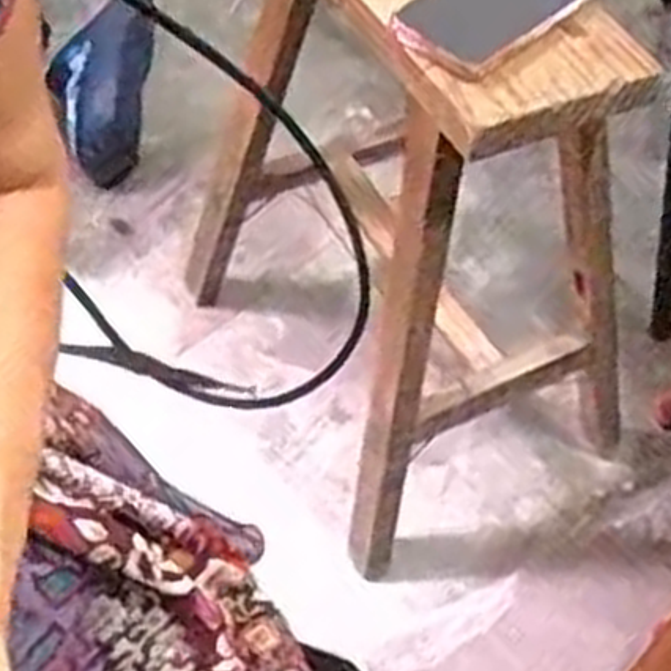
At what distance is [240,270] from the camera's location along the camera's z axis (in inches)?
53.91

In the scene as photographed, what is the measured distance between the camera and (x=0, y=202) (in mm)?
402

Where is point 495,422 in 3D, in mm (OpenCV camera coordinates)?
(167, 91, 1268)

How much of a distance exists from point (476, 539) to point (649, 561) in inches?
6.58

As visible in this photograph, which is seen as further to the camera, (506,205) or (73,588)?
(506,205)

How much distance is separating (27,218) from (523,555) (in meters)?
0.85

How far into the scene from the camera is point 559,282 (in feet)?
4.59

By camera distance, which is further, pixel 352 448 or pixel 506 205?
pixel 506 205

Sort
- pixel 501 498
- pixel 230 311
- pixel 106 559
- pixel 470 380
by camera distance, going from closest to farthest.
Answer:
pixel 106 559 < pixel 470 380 < pixel 501 498 < pixel 230 311

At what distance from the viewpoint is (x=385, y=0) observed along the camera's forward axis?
2.863 feet

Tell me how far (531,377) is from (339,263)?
347 mm

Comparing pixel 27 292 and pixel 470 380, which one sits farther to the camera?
pixel 470 380

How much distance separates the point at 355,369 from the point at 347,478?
0.420 feet

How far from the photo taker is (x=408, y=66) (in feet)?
2.77

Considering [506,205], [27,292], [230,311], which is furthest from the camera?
[506,205]

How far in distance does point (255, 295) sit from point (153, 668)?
2.969ft

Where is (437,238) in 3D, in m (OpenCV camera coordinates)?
(0.077, -0.073, 0.914)

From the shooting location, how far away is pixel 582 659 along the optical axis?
3.649ft

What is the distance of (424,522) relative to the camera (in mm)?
1179

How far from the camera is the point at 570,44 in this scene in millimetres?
858

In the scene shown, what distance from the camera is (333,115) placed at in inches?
62.21

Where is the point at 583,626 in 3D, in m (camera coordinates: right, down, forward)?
(0.229, 0.268, 1.125)

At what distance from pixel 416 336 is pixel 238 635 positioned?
493mm
